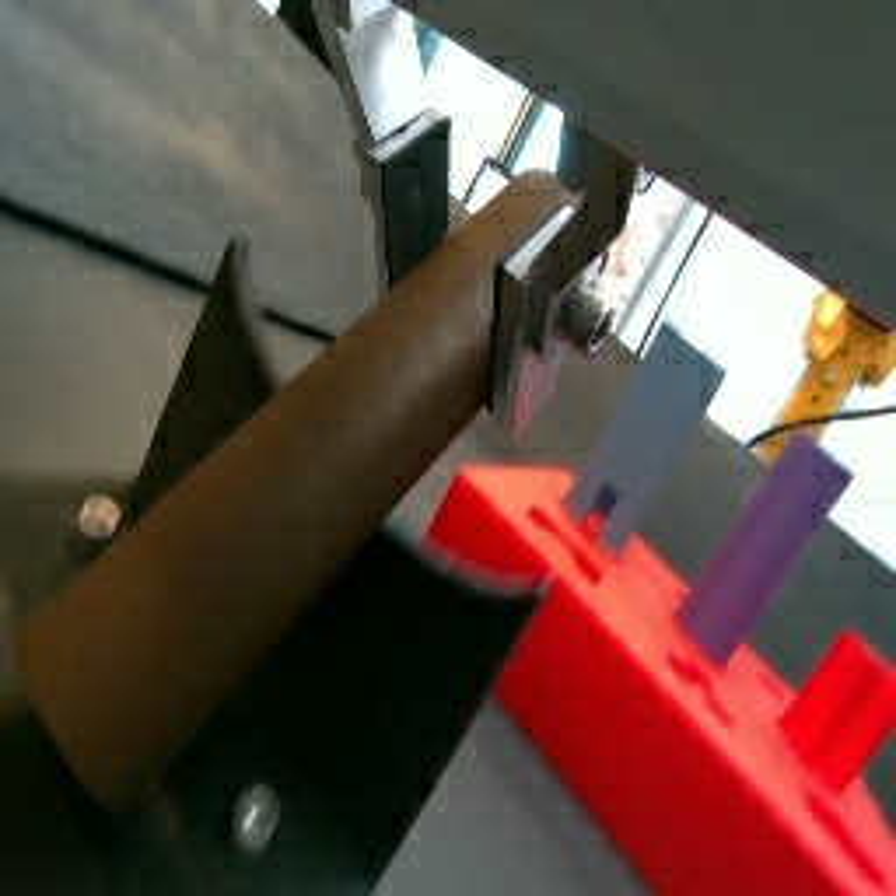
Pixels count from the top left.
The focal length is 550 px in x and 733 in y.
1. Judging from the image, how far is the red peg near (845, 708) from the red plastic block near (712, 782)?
115 mm
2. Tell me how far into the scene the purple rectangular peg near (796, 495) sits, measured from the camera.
270 mm
